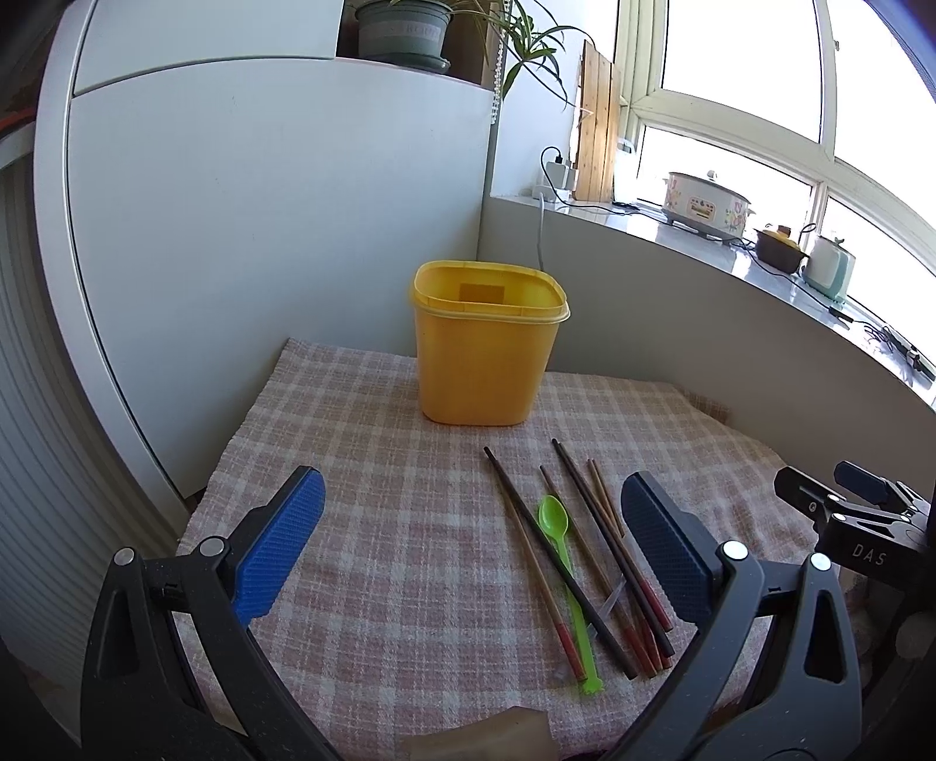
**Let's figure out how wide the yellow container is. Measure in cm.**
Around 12.0 cm.

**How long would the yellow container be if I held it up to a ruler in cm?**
Around 16.9 cm.

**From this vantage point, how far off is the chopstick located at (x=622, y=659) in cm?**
Around 17.1 cm.

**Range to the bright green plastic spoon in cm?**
Around 27.3 cm.

